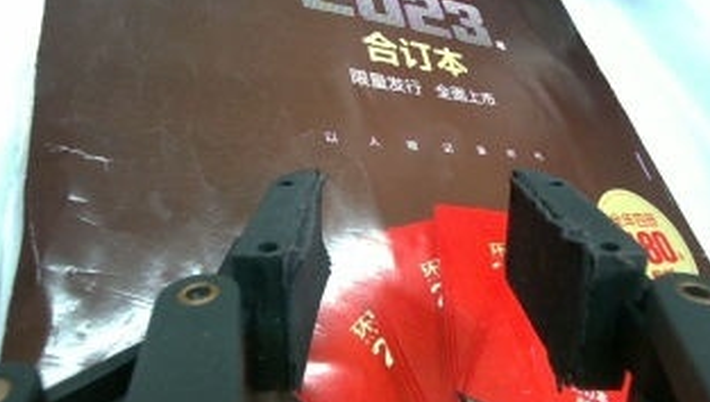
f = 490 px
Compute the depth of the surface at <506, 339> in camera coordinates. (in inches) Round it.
5 inches

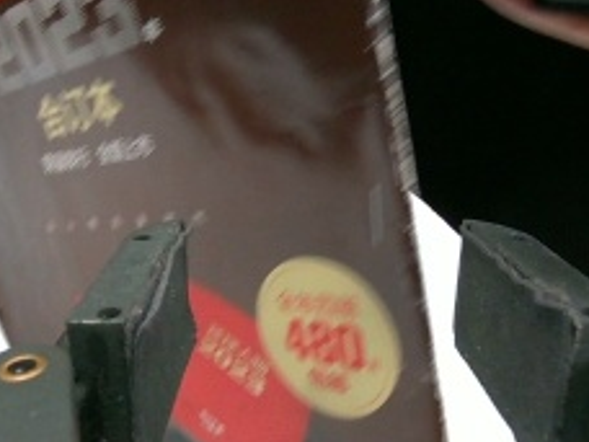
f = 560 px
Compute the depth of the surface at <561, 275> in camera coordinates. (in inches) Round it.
3 inches

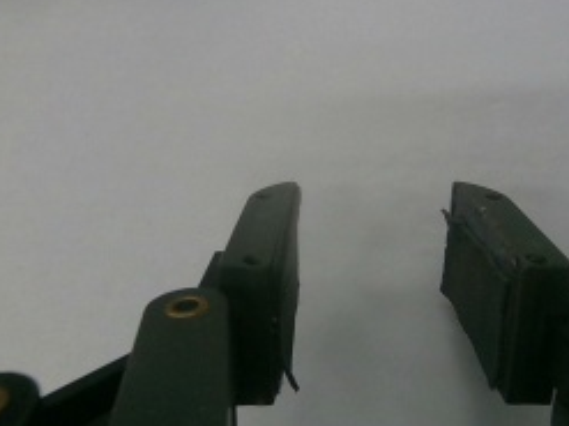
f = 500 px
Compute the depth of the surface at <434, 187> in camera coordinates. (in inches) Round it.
5 inches

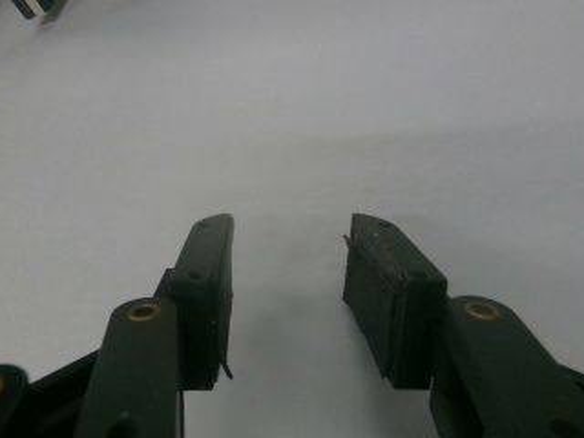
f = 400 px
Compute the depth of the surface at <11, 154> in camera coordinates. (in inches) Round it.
7 inches

